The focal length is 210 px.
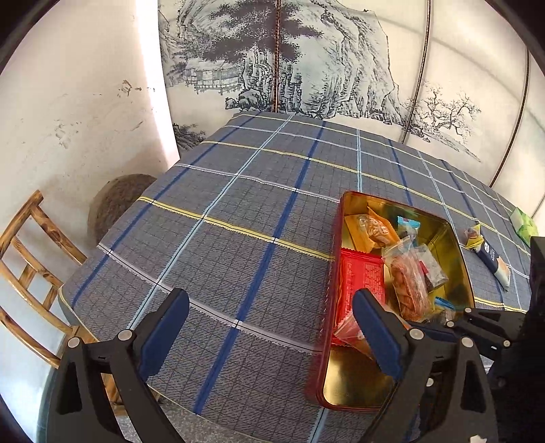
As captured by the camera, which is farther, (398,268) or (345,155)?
(345,155)

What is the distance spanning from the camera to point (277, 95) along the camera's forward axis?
2.091ft

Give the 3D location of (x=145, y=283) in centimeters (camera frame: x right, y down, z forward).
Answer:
(-14.5, 6.0, 20.6)

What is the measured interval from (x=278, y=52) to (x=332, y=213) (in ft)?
2.008

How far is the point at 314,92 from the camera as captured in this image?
595mm

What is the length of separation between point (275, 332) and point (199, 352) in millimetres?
74

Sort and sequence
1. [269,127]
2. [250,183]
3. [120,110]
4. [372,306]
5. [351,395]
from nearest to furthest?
[372,306] < [351,395] < [250,183] < [269,127] < [120,110]

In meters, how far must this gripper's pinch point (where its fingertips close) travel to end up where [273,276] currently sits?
0.093

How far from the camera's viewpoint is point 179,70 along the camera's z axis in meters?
0.597

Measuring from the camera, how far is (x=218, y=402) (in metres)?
0.133

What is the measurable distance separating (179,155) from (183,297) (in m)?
1.025

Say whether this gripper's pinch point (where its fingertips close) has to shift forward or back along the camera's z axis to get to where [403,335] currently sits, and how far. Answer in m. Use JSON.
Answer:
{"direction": "back", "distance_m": 0.065}

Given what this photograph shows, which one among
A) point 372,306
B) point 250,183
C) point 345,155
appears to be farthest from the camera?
point 345,155

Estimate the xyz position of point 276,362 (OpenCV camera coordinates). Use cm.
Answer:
(0.4, 11.7, 16.2)

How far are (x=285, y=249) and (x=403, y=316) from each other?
160mm

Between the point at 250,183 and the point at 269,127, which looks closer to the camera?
the point at 250,183

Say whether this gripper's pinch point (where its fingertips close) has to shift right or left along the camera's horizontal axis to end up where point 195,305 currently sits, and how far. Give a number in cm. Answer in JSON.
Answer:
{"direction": "left", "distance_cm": 7.7}

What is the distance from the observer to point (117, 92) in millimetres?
513

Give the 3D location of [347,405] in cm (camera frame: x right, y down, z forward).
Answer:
(6.8, 15.6, 13.1)

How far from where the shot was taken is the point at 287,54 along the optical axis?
0.506 metres

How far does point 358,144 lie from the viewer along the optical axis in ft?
1.527

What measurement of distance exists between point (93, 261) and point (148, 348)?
25.7 centimetres

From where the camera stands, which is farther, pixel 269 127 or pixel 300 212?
pixel 269 127

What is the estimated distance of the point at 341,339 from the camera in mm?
161

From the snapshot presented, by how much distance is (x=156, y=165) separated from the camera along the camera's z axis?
0.882m

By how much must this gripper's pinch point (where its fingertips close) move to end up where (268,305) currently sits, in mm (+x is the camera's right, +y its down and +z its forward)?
(-3, 39, 69)

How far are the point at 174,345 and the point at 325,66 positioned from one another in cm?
78.7
